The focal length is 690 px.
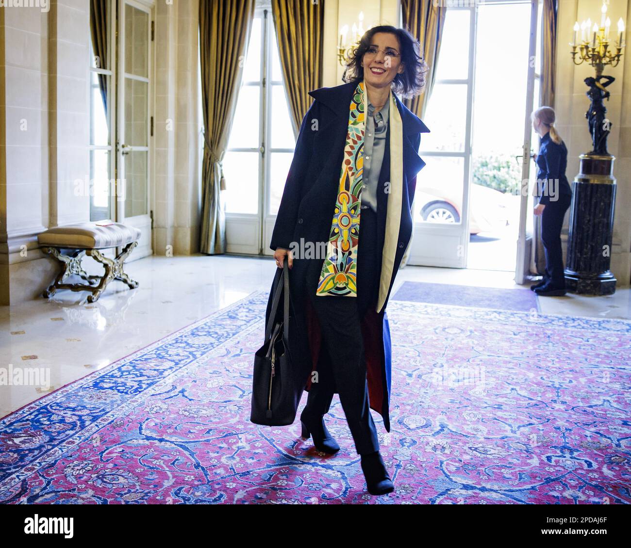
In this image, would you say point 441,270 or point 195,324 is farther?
point 441,270

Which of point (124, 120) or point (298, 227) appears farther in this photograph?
point (124, 120)

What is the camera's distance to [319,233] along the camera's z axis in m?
2.51

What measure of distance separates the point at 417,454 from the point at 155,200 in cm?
608

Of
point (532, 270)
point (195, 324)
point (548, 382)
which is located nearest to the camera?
point (548, 382)

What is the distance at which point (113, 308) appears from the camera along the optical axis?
5.51m

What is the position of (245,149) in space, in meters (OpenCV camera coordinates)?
(-0.87, -1.56, 8.59)

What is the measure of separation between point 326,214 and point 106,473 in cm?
130

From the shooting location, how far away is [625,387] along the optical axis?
389cm

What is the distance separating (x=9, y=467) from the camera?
8.72ft

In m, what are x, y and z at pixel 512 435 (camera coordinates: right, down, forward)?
(0.90, 0.74, 3.15)

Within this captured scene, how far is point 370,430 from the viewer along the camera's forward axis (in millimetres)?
2541

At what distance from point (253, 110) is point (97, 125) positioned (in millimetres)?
2202

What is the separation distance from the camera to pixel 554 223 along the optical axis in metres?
6.60

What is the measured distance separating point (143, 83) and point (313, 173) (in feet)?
19.5

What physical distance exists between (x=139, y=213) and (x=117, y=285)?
173 cm

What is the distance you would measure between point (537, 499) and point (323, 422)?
39.8 inches

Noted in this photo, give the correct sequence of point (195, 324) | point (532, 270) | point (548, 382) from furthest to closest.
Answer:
point (532, 270) > point (195, 324) > point (548, 382)

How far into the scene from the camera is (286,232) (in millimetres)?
2564

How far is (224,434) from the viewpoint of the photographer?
3.10m

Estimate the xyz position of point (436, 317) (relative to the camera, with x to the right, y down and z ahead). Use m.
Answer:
(0.97, 0.35, 5.52)

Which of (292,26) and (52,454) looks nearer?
(52,454)

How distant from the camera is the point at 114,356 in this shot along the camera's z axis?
4230 millimetres
